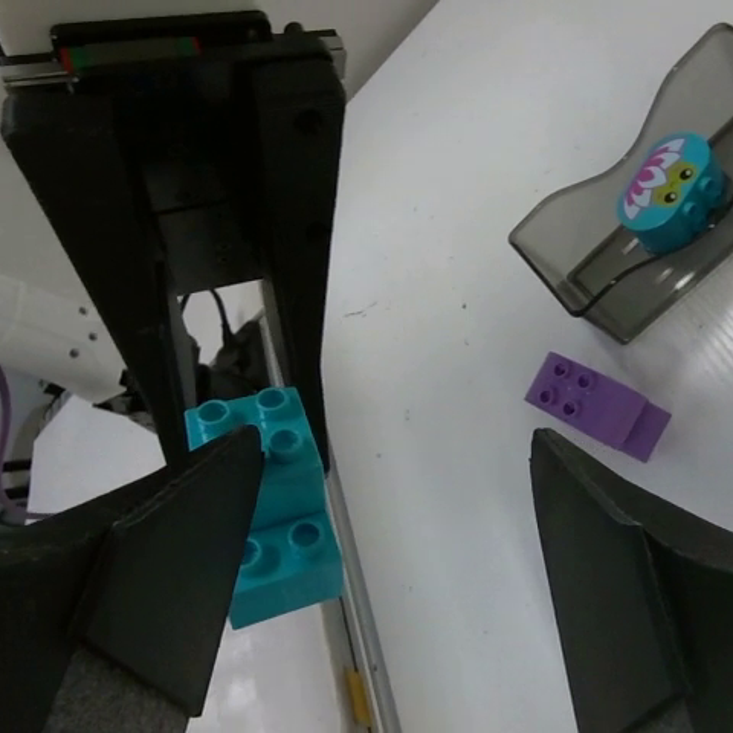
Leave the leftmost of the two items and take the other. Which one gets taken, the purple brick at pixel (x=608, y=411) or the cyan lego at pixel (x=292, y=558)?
the purple brick

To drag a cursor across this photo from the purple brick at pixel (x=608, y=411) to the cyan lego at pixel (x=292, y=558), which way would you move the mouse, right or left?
left

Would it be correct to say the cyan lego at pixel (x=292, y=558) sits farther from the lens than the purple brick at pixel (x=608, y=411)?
no

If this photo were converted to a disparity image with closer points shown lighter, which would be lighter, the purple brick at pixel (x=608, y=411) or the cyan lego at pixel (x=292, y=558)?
the cyan lego

